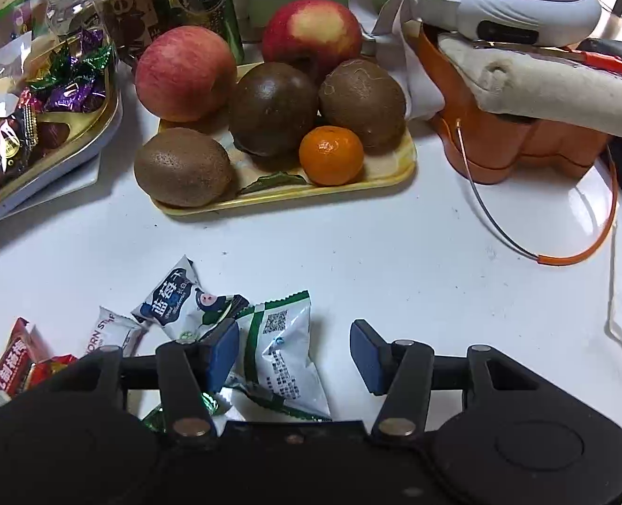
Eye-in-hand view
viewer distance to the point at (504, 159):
20.8 centimeters.
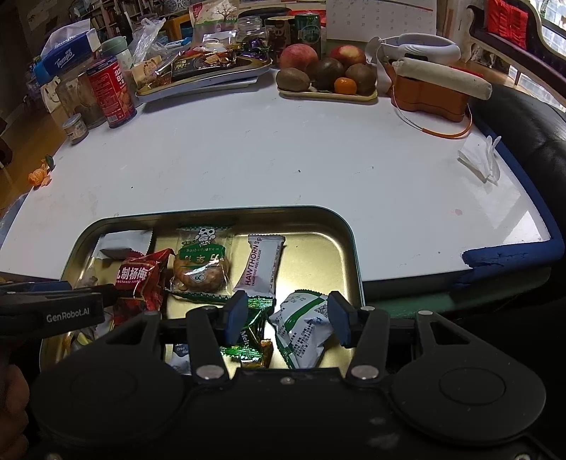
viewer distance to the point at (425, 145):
34.8 centimeters.
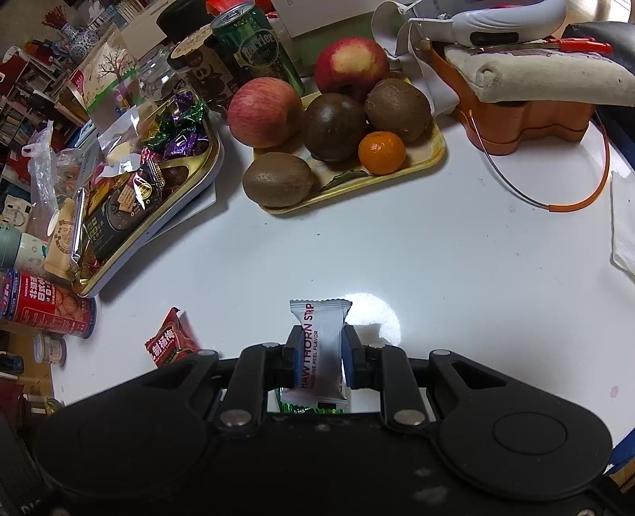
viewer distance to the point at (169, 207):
27.7 centimeters.
